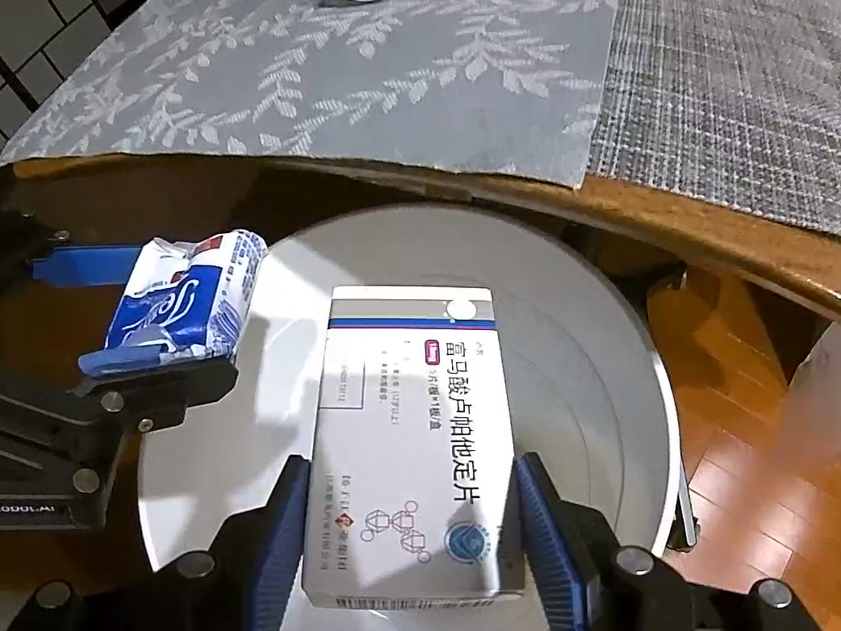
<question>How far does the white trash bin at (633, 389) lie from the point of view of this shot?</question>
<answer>Around 22.8 cm</answer>
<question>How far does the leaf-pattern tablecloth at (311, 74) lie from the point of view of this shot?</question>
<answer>Around 19.6 cm</answer>
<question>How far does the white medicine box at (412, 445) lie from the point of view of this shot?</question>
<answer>Around 11.6 cm</answer>
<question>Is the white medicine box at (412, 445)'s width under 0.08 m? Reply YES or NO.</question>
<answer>YES</answer>
